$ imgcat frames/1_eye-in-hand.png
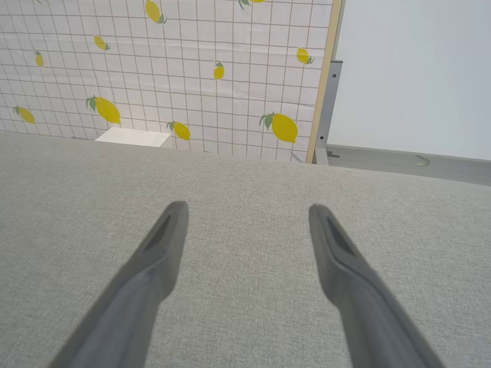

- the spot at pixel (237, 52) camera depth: 83.9 cm
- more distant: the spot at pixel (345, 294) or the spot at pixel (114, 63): the spot at pixel (114, 63)
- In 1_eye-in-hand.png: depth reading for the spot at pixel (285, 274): 27.1 cm
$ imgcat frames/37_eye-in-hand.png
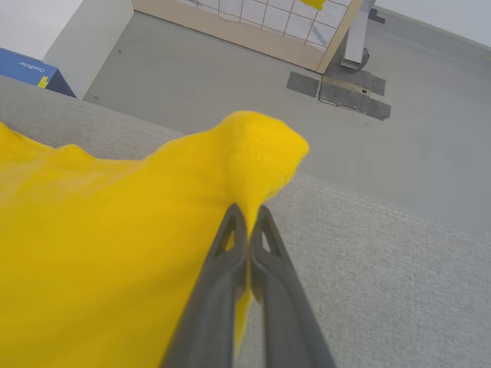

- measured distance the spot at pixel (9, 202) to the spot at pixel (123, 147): 8.7 cm
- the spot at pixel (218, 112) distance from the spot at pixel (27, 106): 44.0 cm
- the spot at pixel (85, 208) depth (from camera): 18.8 cm
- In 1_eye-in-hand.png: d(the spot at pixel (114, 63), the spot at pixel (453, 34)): 102.6 cm
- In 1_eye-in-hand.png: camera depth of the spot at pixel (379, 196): 38.6 cm
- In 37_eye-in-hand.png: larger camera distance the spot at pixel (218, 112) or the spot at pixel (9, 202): the spot at pixel (218, 112)
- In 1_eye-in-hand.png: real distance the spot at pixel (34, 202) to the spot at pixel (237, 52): 67.3 cm
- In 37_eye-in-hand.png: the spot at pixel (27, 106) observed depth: 24.4 cm
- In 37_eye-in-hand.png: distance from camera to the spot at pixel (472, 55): 81.2 cm
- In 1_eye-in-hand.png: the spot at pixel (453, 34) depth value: 89.8 cm
